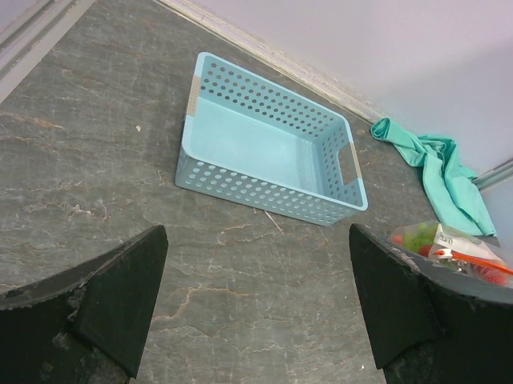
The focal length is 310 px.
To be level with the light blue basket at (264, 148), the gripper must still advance 33 centimetres.
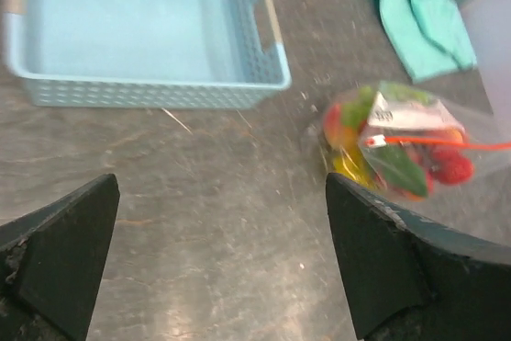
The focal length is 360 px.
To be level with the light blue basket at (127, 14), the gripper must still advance 34 centimetres.
